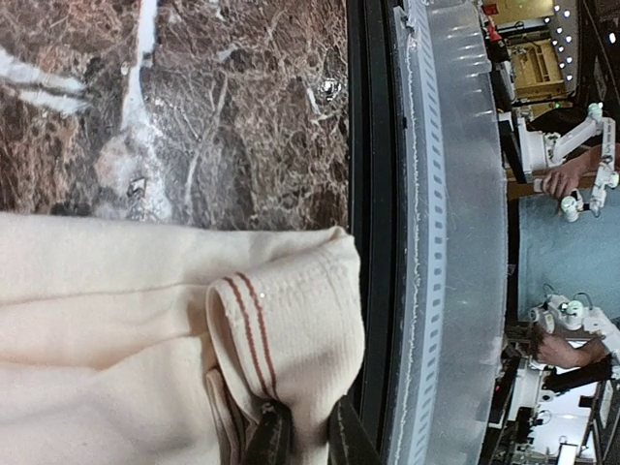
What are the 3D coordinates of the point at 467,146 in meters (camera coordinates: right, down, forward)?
(0.170, -0.090, 0.305)

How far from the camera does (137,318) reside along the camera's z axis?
0.210ft

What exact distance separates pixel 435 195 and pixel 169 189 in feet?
0.614

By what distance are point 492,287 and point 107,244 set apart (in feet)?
1.535

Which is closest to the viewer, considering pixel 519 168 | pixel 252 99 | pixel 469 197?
pixel 252 99

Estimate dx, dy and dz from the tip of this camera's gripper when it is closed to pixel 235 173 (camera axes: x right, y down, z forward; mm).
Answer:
(-22, -72, 6)

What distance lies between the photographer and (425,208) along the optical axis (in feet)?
0.659

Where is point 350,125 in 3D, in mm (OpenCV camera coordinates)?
(22, -50, 146)

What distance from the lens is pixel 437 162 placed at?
225 mm

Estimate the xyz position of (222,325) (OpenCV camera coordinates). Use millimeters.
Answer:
(-19, 21, 75)

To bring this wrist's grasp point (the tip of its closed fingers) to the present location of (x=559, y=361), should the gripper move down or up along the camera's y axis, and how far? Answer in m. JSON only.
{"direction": "down", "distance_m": 0.275}

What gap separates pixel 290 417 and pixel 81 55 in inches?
4.16

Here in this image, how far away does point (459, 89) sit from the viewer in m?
0.307

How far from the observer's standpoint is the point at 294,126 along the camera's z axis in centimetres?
11.8

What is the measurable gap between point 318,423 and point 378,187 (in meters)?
0.118

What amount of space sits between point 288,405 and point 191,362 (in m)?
0.027

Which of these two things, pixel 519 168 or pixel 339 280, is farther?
pixel 519 168

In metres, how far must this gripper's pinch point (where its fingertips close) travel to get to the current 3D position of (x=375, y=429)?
0.096

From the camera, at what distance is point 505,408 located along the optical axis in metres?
0.548

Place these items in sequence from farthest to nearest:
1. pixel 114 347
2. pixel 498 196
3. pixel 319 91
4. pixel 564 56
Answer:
1. pixel 564 56
2. pixel 498 196
3. pixel 319 91
4. pixel 114 347

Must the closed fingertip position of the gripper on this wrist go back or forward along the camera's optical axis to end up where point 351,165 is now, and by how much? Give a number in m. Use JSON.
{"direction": "forward", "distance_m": 0.053}

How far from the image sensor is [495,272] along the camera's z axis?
424mm

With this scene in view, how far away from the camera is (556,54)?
223.0 centimetres

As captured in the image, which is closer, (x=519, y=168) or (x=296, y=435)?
(x=296, y=435)

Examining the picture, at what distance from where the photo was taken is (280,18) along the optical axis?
0.113 metres

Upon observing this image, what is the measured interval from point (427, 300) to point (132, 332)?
0.184m

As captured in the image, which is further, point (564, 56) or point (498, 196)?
point (564, 56)
